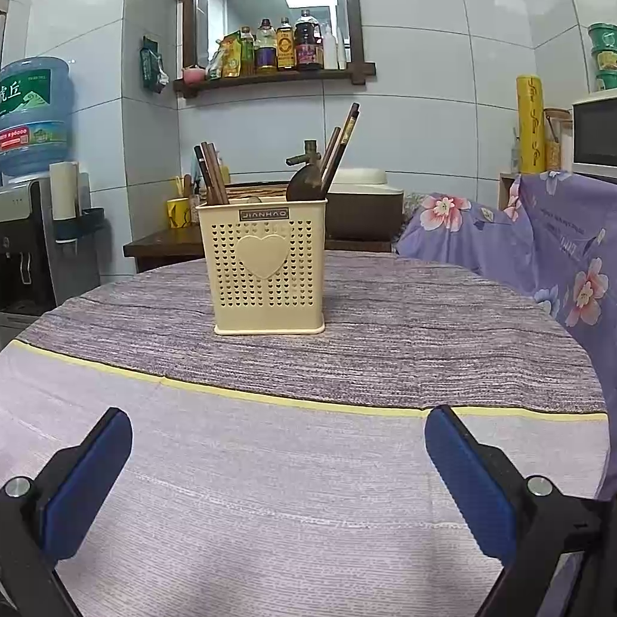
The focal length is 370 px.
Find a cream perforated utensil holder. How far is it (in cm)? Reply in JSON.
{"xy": [262, 249], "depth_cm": 39.9}
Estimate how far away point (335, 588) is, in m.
0.15
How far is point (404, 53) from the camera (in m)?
1.09
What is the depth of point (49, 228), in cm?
91.7
